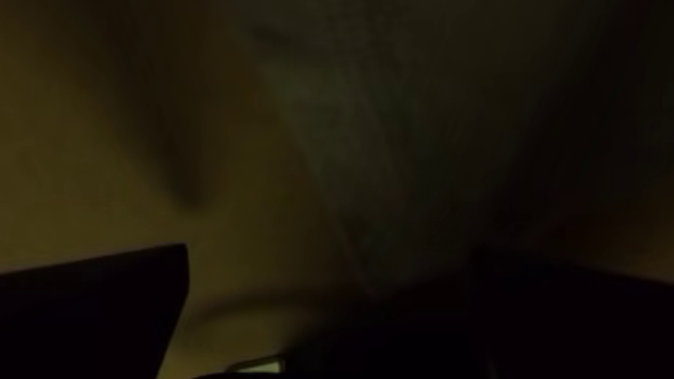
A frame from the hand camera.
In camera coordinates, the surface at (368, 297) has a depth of 153 mm.
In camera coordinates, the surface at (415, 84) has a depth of 98 mm.
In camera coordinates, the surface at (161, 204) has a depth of 118 mm.
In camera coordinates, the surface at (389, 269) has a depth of 142 mm.
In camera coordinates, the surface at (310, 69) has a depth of 93 mm.
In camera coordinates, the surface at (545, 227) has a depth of 135 mm.
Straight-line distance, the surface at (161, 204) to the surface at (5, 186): 36 mm.
